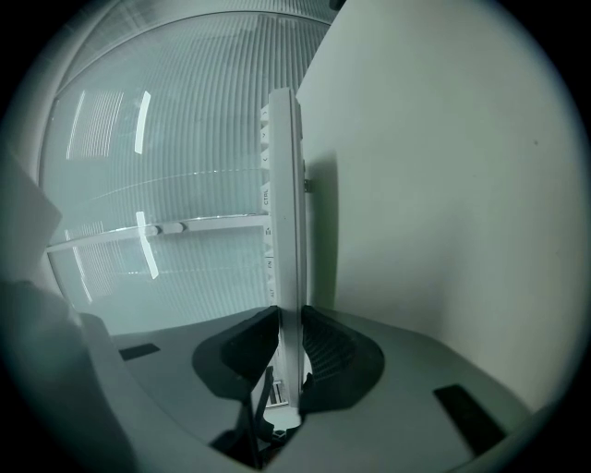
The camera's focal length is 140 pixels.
the spot at x=265, y=289 depth value (m):
0.49
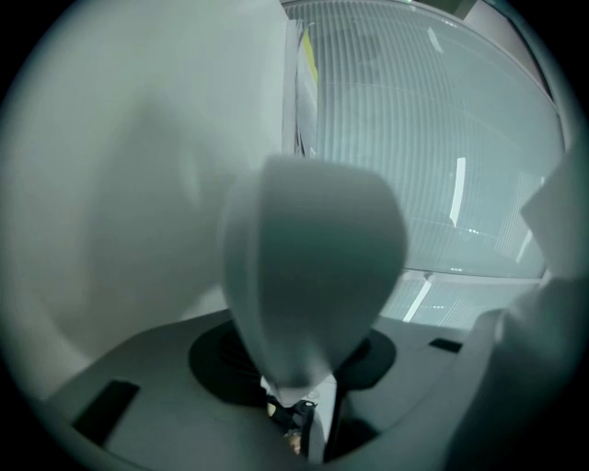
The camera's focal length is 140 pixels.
the spot at x=399, y=200 depth value (m):
0.31
